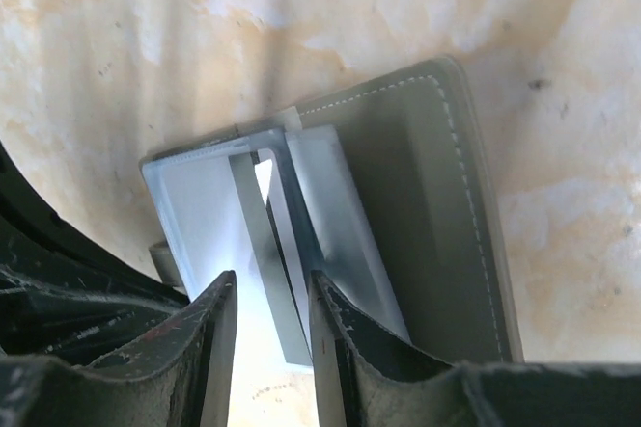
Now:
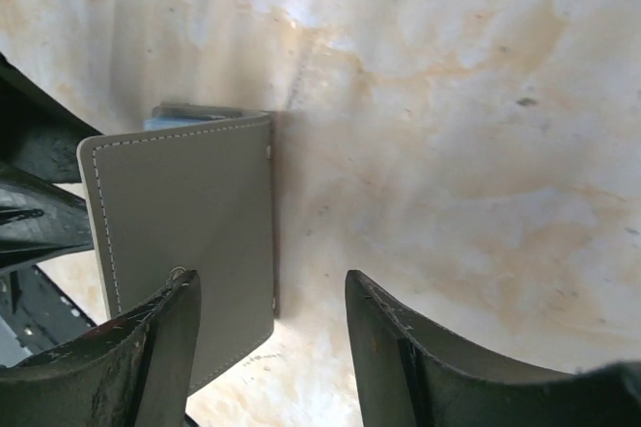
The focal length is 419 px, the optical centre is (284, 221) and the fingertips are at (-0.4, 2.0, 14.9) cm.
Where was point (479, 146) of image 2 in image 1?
[490, 139]
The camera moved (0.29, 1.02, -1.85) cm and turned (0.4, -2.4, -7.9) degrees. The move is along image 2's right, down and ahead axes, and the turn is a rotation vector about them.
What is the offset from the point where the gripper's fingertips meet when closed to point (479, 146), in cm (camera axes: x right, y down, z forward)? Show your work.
In image 1: (490, 139)
Lens distortion: small
With the camera's turn undone = (490, 139) rotated by (-0.4, 2.4, 7.9) degrees = (521, 171)
Parallax in x = 521 − 479 = 42 px
Pixels from centre = 521 − 284 = 237 px
Depth = (focal length × move right − pixels from centre × move ahead) / parallax = (419 × 0.29 − 237 × (-1.85)) / 42 = (121.51 − (-438.45)) / 42 = 559.96 / 42 = 13.3 cm
Right of the camera = (x − centre x) × depth / focal length = (479 − 284) × 13.3 / 419 = 6.2 cm
Down from the camera = (y − centre y) × depth / focal length = (146 − 221) × 13.3 / 419 = -2.4 cm
Offset = (right, down, depth) − fingertips = (6.2, -2.4, 13.3) − (-0.4, 2.0, 14.9) = (6.6, -4.4, -1.6) cm
Between the fingers? no
